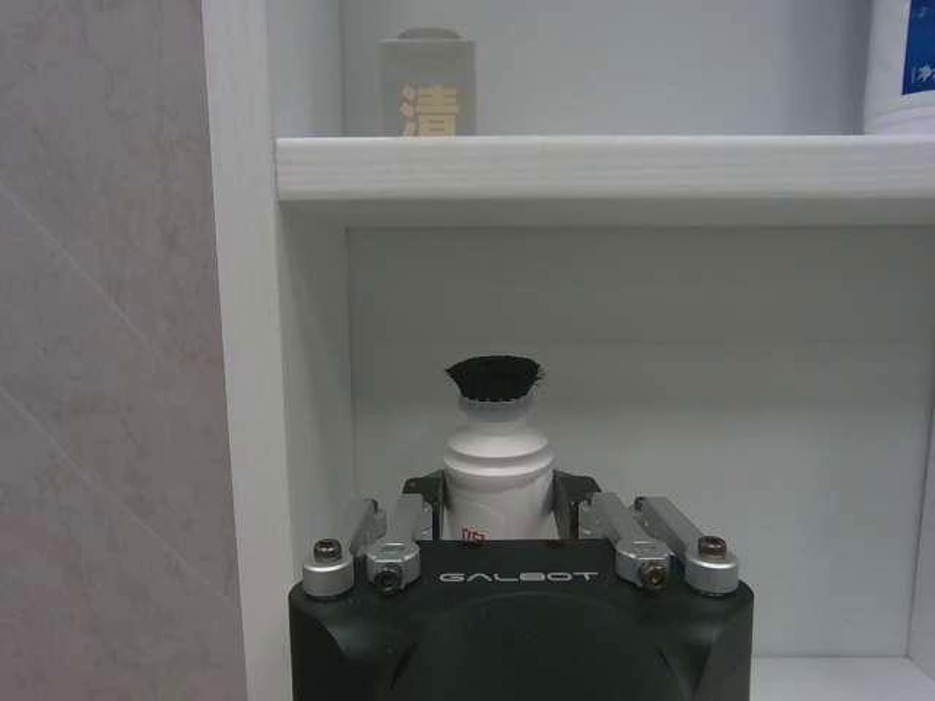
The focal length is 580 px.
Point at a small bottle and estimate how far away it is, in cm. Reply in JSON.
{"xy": [498, 459], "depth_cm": 20.7}
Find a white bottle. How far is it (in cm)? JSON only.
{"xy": [900, 69], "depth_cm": 20.4}
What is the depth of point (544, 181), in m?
0.159
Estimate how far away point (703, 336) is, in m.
0.262
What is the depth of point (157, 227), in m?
0.263
